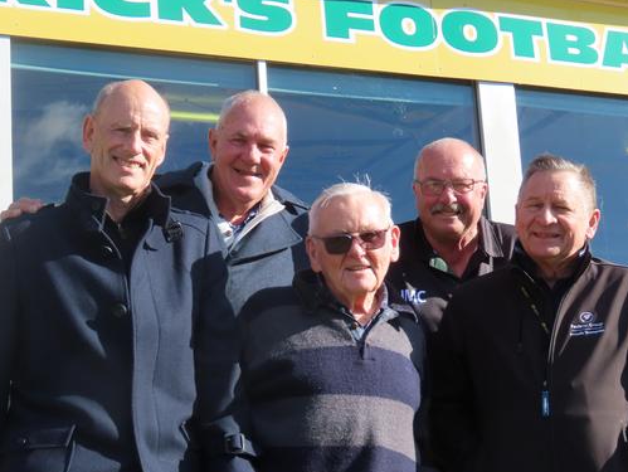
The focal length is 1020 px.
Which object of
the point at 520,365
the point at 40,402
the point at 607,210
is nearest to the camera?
the point at 40,402

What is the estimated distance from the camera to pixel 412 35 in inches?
236

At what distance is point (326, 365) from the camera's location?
8.27 ft

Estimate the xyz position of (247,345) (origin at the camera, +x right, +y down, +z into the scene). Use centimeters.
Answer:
(-17, 28, 263)

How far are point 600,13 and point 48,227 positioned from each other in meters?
4.96

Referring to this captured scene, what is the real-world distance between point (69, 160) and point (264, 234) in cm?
239

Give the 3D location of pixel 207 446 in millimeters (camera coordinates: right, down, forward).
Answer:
(-256, 503, 2428)

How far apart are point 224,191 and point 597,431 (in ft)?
4.37

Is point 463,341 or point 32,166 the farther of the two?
point 32,166

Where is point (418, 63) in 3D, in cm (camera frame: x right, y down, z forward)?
(62, -102, 599)

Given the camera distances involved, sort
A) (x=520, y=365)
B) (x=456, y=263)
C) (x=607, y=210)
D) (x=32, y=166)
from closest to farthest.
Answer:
(x=520, y=365) → (x=456, y=263) → (x=32, y=166) → (x=607, y=210)

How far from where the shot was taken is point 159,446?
2.32 meters

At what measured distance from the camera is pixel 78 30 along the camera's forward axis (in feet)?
17.1

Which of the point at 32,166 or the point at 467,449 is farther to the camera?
the point at 32,166

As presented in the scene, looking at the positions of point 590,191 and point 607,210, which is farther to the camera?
point 607,210

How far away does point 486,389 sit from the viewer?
282 centimetres

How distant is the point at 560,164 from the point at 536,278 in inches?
13.5

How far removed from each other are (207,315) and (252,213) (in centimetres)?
72

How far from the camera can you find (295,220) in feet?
10.7

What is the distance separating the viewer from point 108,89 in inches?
100

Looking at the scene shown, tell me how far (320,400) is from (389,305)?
431mm

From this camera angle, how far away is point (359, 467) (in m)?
2.44

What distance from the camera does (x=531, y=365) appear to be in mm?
2766
